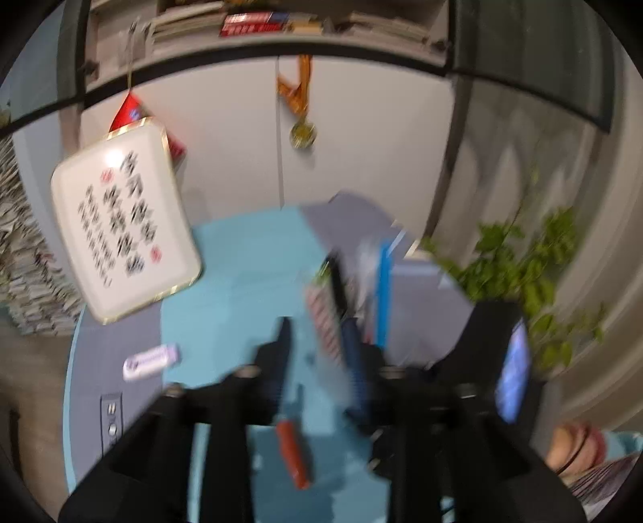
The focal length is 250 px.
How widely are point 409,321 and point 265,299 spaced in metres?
0.180

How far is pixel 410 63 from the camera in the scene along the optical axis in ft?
1.605

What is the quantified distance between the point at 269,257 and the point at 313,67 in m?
0.450

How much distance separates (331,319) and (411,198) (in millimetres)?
729

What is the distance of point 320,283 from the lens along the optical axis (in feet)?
0.485

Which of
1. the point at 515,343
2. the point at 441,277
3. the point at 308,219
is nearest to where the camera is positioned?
the point at 515,343

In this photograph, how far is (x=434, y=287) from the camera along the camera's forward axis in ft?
1.058

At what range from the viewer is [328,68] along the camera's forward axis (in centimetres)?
44.5

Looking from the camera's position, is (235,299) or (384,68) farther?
(384,68)

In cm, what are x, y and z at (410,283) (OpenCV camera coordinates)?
(12.3, 2.8, 32.8)

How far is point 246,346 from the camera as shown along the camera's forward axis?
0.250 m

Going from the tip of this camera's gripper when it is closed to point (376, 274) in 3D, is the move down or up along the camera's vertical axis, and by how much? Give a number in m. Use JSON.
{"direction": "up", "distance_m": 0.027}

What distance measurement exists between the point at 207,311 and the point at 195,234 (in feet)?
0.604

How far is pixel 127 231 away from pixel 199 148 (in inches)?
12.84

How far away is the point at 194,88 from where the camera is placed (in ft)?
1.249

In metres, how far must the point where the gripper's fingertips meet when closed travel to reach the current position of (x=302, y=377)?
0.127

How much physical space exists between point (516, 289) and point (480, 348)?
585mm

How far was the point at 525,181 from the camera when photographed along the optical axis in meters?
0.494

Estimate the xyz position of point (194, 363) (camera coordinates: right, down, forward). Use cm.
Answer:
(-14.0, 10.9, 22.6)

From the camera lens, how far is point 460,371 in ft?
0.286

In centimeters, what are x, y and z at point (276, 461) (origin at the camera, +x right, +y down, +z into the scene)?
(-4.0, 17.3, 16.1)

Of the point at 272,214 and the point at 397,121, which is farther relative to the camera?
the point at 397,121

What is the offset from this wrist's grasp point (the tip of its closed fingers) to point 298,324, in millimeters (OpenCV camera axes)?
(-27, 36, 144)

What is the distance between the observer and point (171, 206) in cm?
27.5

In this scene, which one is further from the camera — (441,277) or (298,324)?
(441,277)

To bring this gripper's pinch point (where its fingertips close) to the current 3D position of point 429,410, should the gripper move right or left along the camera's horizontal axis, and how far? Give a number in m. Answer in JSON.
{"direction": "right", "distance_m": 0.031}

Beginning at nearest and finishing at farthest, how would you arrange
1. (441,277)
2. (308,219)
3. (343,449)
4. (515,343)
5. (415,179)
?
(515,343)
(343,449)
(441,277)
(308,219)
(415,179)
